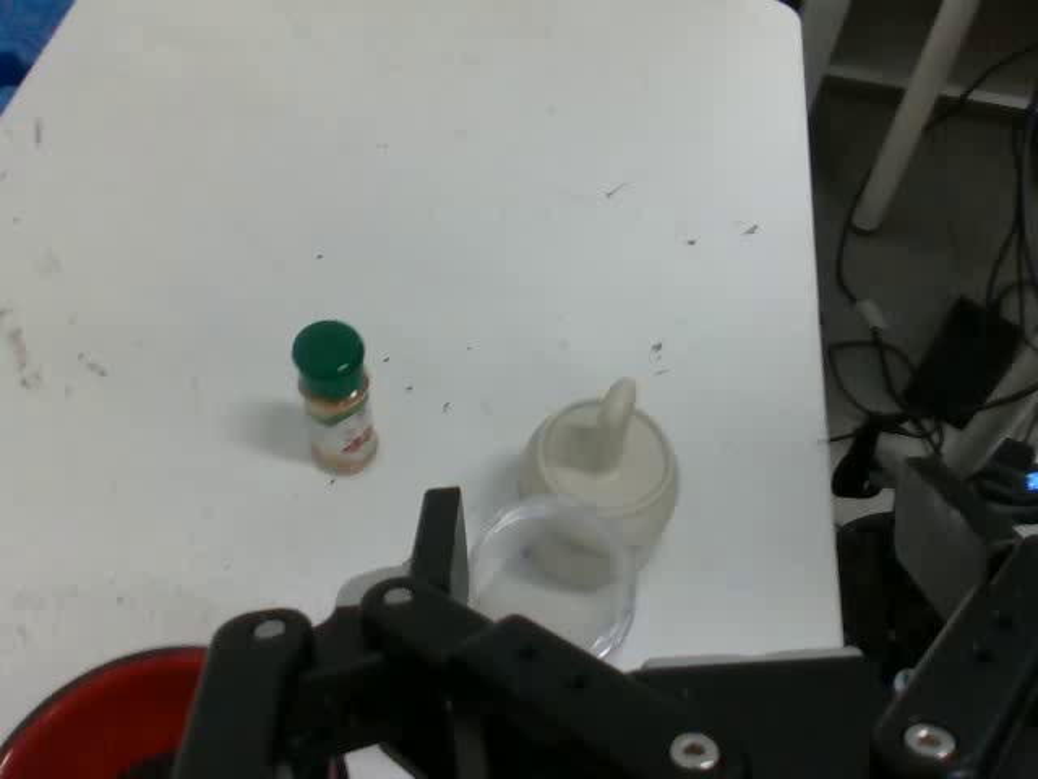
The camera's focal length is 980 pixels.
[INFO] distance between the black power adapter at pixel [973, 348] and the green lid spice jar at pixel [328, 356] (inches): 41.7
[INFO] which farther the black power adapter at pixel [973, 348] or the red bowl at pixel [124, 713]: black power adapter
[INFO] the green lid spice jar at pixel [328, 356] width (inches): 1.3
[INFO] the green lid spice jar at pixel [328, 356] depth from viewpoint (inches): 19.2
